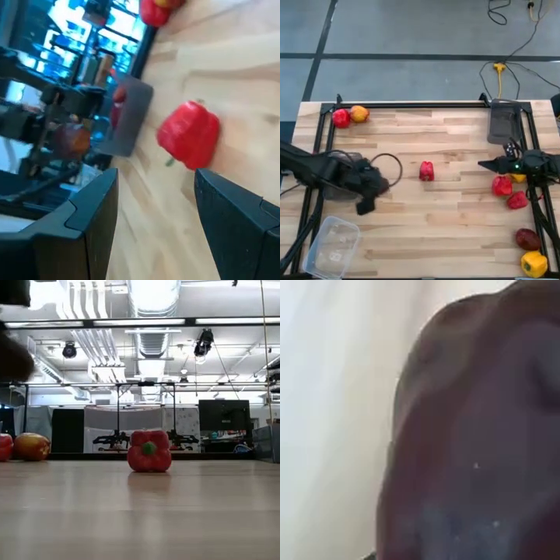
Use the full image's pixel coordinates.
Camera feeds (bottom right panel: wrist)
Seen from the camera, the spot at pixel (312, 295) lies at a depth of 0.258 m.
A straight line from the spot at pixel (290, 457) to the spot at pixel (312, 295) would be 0.077 m long.
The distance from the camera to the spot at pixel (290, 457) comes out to 0.253 m.
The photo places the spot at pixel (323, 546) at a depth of 0.246 m.
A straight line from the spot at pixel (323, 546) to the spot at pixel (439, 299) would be 0.126 m long.
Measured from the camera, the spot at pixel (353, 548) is 0.243 m away.
